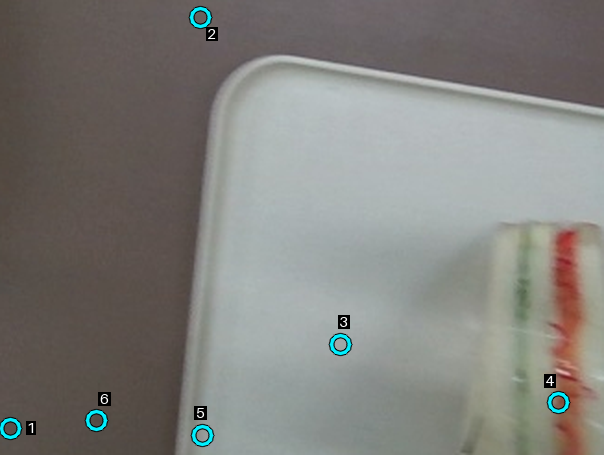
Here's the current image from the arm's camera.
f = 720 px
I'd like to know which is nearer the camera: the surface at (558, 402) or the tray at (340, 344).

The surface at (558, 402).

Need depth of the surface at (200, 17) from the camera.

357 millimetres.

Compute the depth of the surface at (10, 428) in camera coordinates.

420 millimetres.

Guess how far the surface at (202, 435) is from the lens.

392 millimetres.

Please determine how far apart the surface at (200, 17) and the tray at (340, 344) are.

175 millimetres.

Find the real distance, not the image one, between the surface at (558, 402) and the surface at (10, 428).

303 millimetres.

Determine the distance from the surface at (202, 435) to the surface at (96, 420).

60 millimetres.

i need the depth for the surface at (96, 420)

407 millimetres.

